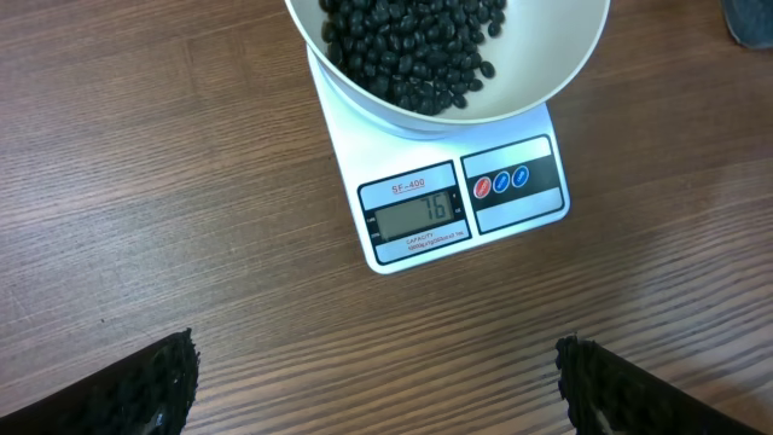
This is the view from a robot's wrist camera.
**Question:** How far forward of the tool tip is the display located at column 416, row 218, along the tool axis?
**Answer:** 0.166 m

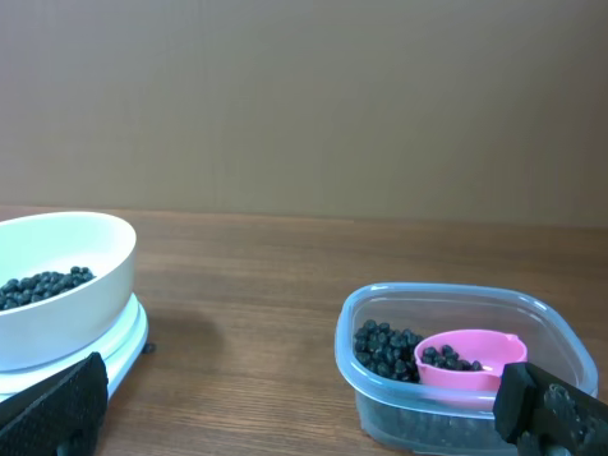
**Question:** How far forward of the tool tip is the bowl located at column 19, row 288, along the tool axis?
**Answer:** 0.225 m

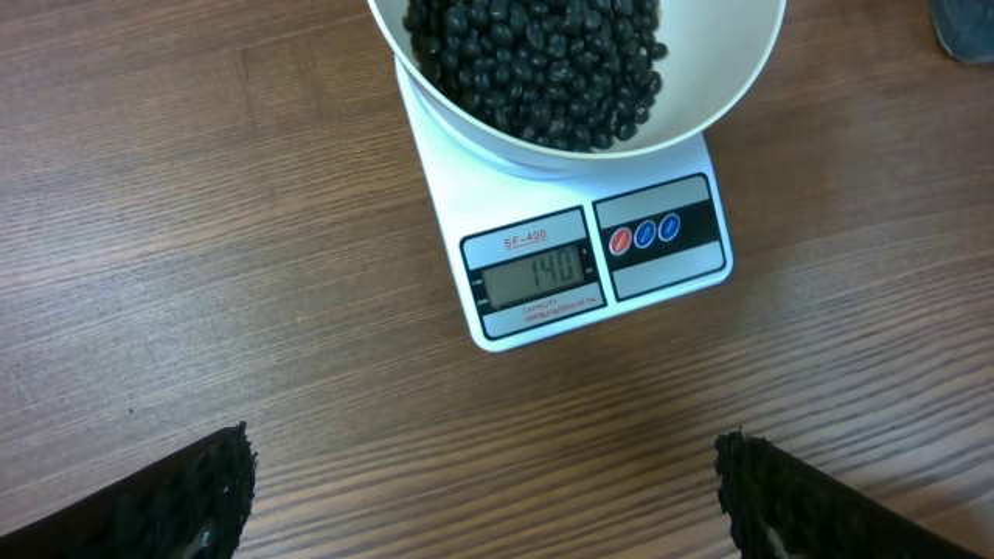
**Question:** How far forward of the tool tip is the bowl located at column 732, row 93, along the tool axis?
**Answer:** 0.132 m

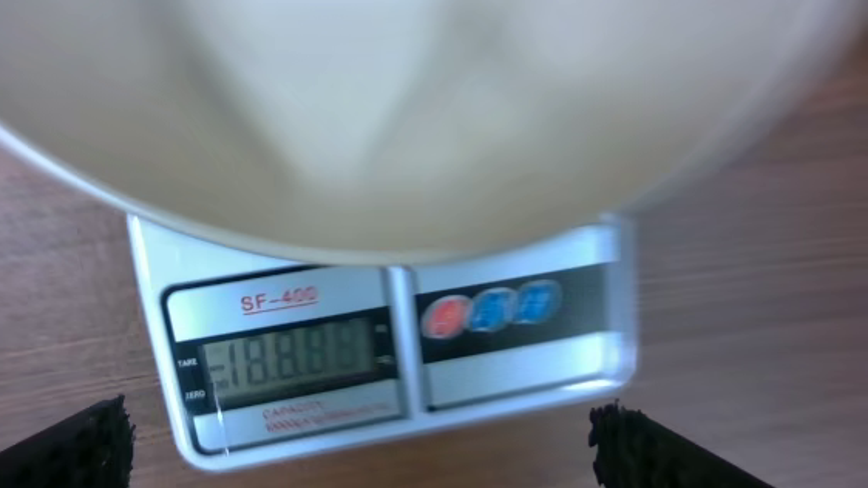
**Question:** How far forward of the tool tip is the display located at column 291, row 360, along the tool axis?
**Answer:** 0.052 m

